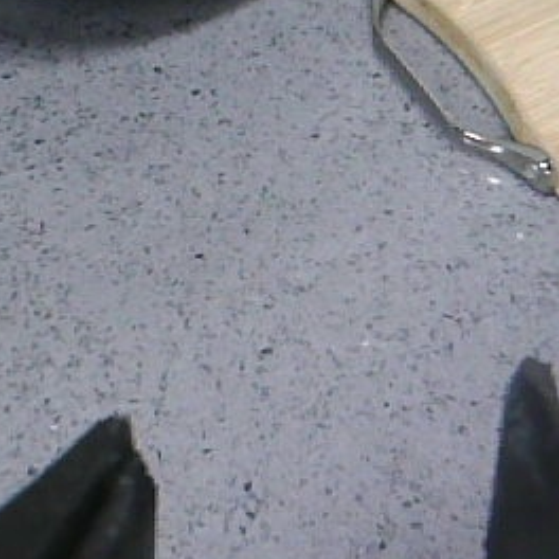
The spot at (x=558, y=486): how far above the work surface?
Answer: around 16.7 centimetres
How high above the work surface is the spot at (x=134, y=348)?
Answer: around 0.0 centimetres
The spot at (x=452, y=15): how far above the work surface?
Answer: around 1.6 centimetres
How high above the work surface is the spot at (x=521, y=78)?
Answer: around 1.7 centimetres
